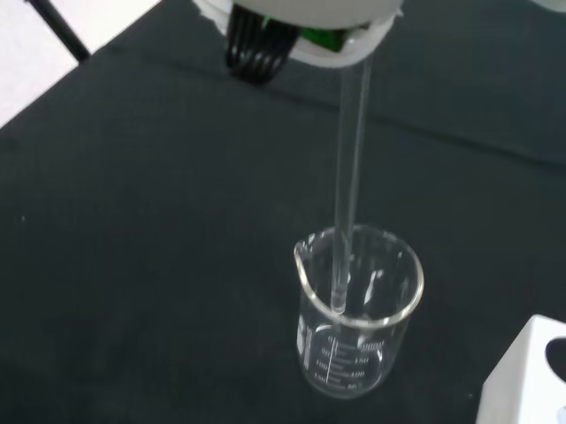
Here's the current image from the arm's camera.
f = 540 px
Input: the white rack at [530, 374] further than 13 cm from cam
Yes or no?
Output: Yes
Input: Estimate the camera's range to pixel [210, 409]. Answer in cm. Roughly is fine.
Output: 34 cm
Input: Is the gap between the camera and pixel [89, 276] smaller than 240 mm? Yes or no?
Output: No
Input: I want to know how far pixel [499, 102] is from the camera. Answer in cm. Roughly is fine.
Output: 56 cm
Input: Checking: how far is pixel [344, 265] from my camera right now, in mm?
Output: 330 mm
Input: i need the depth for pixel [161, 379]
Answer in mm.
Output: 353 mm
